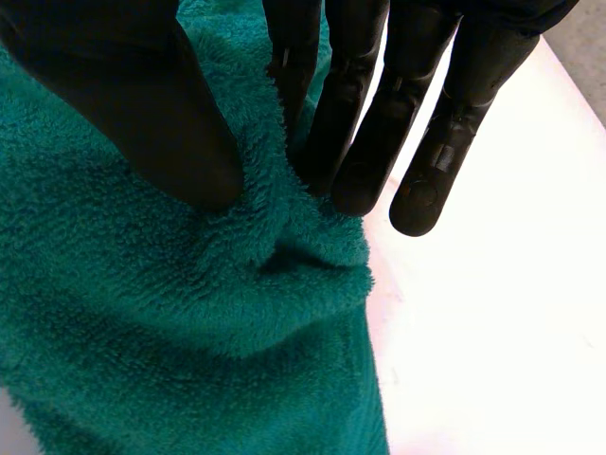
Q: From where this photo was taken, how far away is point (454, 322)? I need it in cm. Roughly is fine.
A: 22 cm
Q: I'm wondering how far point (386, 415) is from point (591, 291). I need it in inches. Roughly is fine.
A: 10 in
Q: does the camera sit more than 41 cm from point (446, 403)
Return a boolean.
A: false
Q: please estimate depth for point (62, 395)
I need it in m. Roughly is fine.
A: 0.11 m
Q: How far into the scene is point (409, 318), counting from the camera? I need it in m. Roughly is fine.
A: 0.21 m
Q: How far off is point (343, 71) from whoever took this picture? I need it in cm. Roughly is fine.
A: 13 cm
